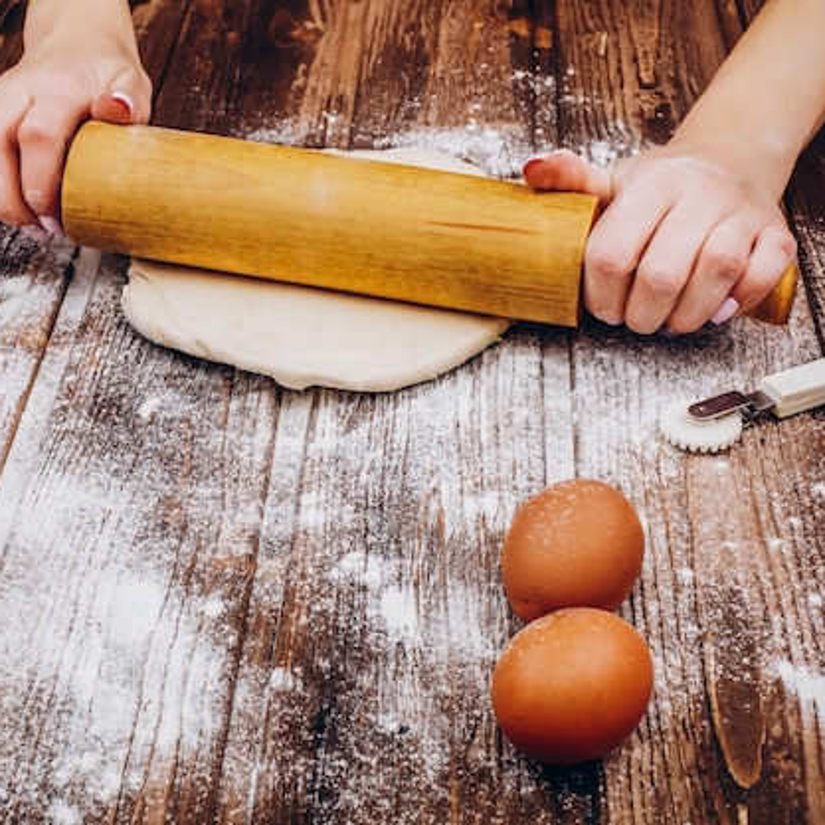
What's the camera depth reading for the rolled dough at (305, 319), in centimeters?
About 72.3 centimeters

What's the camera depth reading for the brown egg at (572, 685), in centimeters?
About 55.8 centimeters

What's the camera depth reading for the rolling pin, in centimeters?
About 70.4 centimeters

